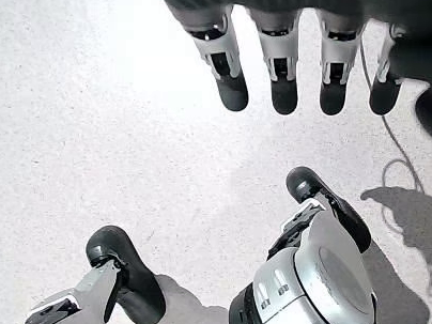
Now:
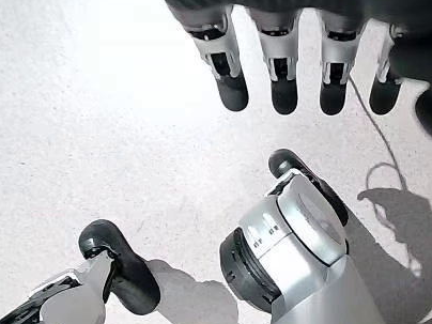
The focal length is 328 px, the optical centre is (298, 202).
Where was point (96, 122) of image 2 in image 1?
[113, 125]
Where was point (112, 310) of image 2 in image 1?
[116, 319]
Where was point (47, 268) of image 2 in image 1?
[54, 270]
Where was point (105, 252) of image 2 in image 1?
[111, 262]
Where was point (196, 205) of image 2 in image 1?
[209, 218]
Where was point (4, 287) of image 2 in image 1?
[10, 286]
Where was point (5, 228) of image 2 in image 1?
[14, 226]
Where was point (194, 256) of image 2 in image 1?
[203, 270]
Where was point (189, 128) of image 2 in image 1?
[208, 137]
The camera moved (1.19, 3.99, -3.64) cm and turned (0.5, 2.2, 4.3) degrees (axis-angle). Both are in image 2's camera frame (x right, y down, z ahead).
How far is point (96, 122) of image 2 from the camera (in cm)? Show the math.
Match in image 1: (113, 125)
Lens distortion: too large to triangulate
Depth by eye ≈ 60.4 cm
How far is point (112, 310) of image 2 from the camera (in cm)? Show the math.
Match in image 1: (116, 319)
Lens distortion: too large to triangulate
Depth by eye ≈ 66.5 cm
